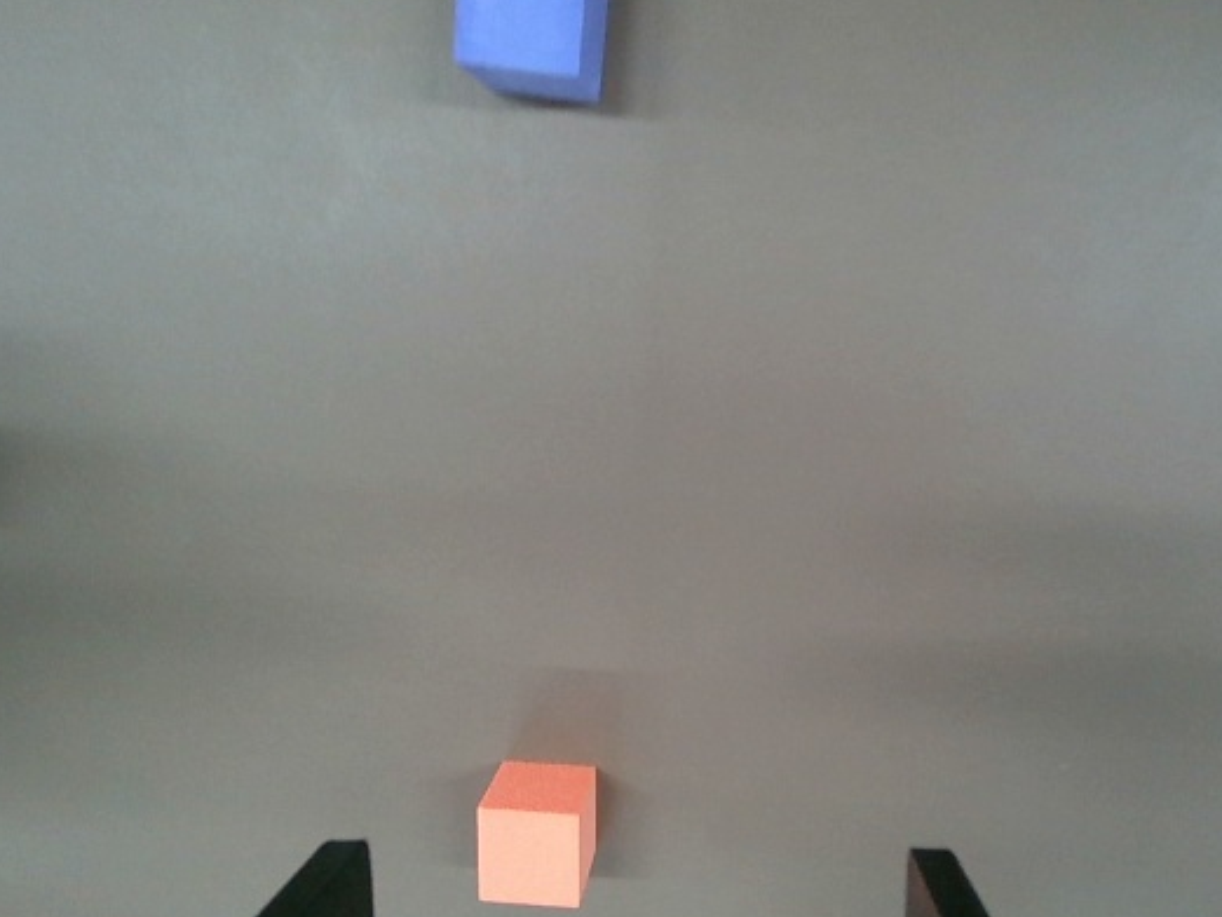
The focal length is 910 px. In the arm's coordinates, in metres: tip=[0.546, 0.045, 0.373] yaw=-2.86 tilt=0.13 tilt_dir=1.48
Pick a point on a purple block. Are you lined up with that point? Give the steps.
Purple block: pixel (531, 29)
Where the gripper would land: (711, 488)
Gap right in the image ~ -0.080 m
Gap up in the image ~ 0.227 m
Image right, in the arm's axes = (cos(yaw), sin(yaw)) = (cos(-2.86), sin(-2.86)) = (-0.961, -0.278)
Image up, in the arm's axes = (-sin(yaw), cos(yaw)) = (0.278, -0.961)
Move = gap right * image right + gap up * image up = -0.080 * (-0.961, -0.278) + 0.227 * (0.278, -0.961) = (0.140, -0.196) m
Target = tip + move = (0.546, 0.045) + (0.140, -0.196) = (0.686, -0.151) m
Length of the move = sqrt(0.140**2 + (-0.196)**2) = 0.241 m
Lined up (within 0.02 m)? 0.241 >= 0.02, so no
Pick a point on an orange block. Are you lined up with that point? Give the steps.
Orange block: pixel (538, 831)
Where the gripper would land: (711, 488)
Gap right in the image ~ -0.101 m
Gap up in the image ~ -0.194 m
Image right, in the arm's axes = (cos(yaw), sin(yaw)) = (cos(-2.86), sin(-2.86)) = (-0.961, -0.278)
Image up, in the arm's axes = (-sin(yaw), cos(yaw)) = (0.278, -0.961)
Move = gap right * image right + gap up * image up = -0.101 * (-0.961, -0.278) + (-0.194) * (0.278, -0.961) = (0.043, 0.215) m
Target = tip + move = (0.546, 0.045) + (0.043, 0.215) = (0.589, 0.260) m
Length of the move = sqrt(0.043**2 + 0.215**2) = 0.219 m
Lined up (within 0.02 m)? 0.219 >= 0.02, so no
